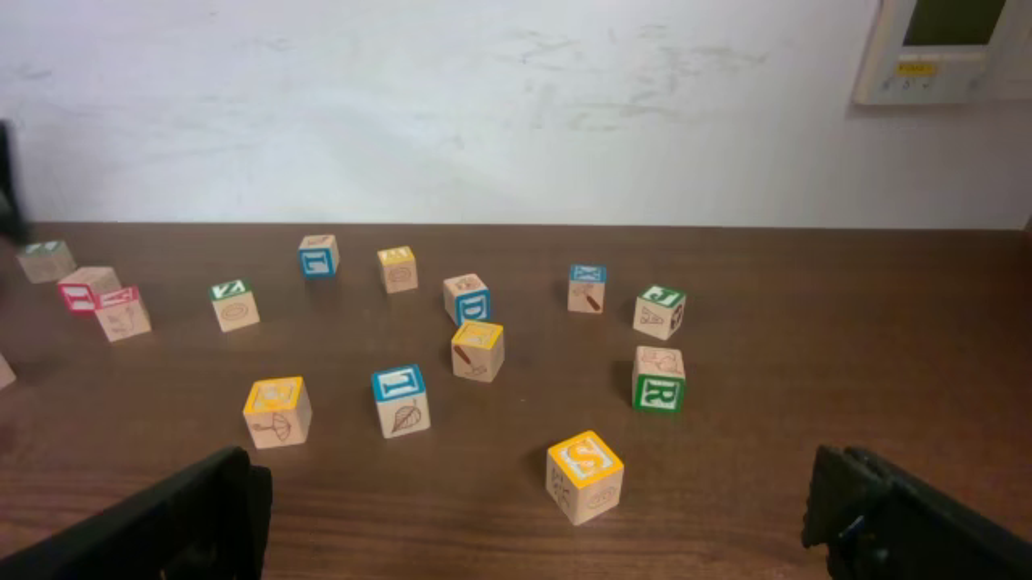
1. If the green R-sided cube at (657,385) is pushed straight away from the W-sided cube at (399,389), which way does the green R-sided cube at (657,385) slide in the image, right or left?
(1) right
(2) left
(1) right
2. If a laser pointer's dot moved from the W-sided cube at (399,389) to the green R-sided cube at (657,385) on a screen displaying this picture, would it travel right or left?
(1) right
(2) left
(1) right
